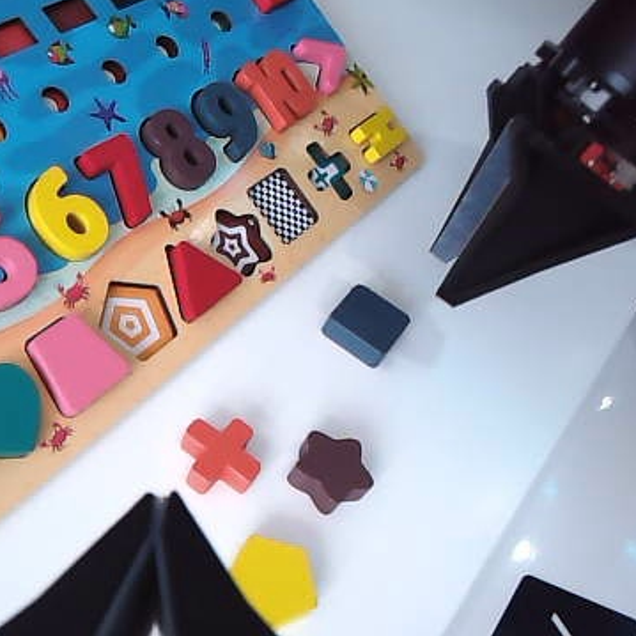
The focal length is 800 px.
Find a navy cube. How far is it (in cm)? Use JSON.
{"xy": [364, 325], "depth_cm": 39.5}
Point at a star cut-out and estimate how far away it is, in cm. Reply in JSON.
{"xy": [328, 472], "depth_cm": 36.7}
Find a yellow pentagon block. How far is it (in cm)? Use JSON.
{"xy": [273, 576], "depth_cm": 34.6}
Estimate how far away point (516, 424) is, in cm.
43.3
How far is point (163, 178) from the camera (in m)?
0.405
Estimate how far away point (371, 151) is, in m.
0.457
